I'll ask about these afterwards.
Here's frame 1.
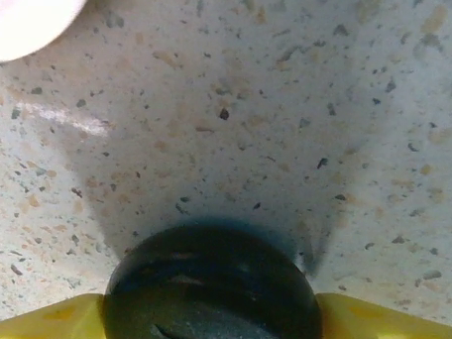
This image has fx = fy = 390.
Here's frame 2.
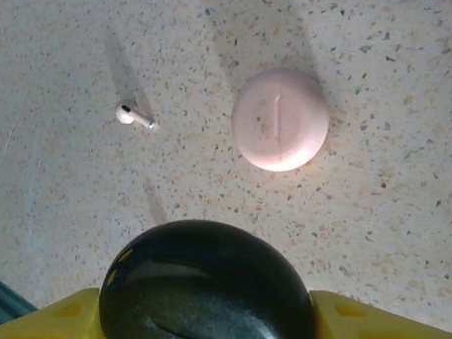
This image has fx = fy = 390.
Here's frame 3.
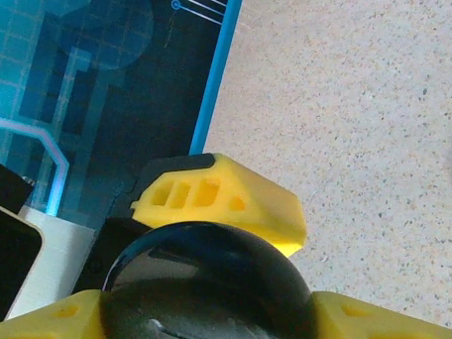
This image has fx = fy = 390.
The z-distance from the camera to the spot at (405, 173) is 31.7 centimetres.
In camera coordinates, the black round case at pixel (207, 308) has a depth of 7.5 centimetres.
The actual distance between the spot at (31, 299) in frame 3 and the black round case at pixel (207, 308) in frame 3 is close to 9.8 centimetres.
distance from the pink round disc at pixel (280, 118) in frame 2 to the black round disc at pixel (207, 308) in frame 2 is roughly 11.8 centimetres
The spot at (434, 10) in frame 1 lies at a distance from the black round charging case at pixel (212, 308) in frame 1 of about 6.5 centimetres.
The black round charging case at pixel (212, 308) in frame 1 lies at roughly 7.5 centimetres from the camera.
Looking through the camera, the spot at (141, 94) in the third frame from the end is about 7.7 centimetres away.
